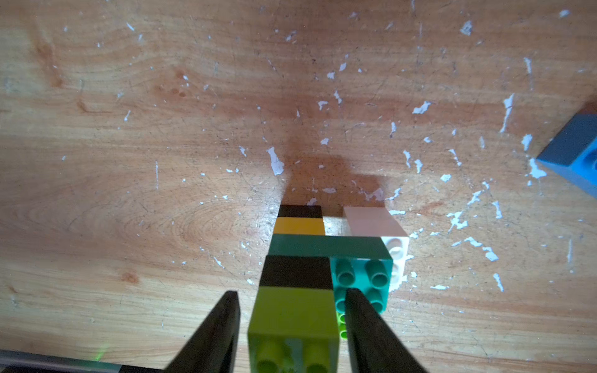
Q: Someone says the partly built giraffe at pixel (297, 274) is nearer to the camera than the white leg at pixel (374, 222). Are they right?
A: Yes
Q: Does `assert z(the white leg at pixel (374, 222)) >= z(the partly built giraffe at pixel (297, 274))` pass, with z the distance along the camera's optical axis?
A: Yes
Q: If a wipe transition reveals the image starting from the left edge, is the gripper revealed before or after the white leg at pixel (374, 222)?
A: Before
